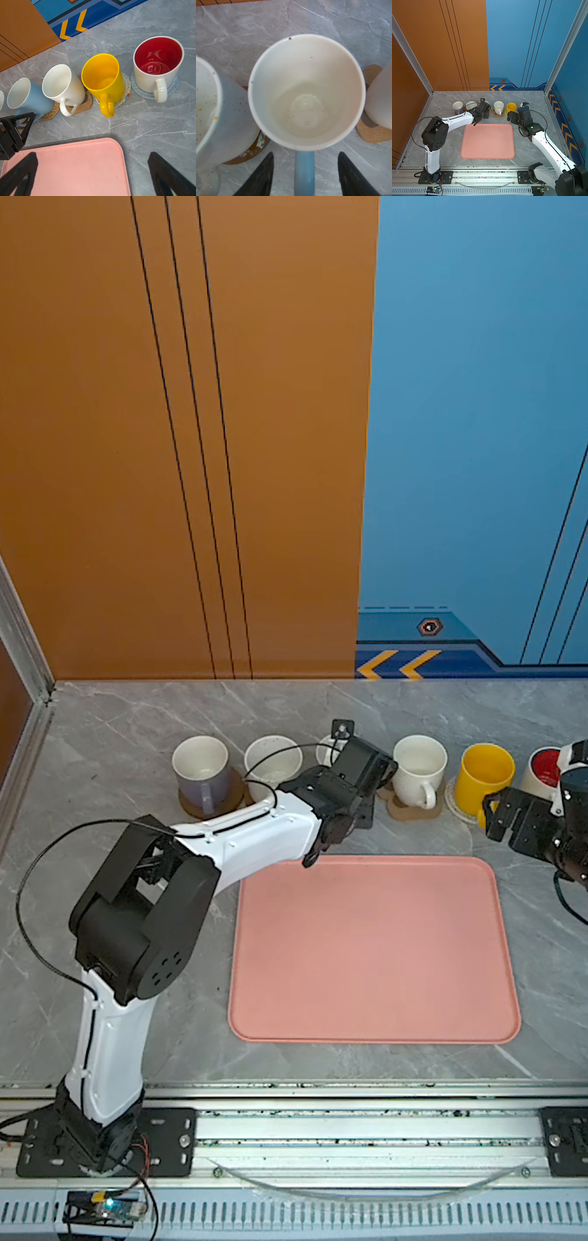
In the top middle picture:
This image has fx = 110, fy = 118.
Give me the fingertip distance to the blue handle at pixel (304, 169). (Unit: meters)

~0.023 m

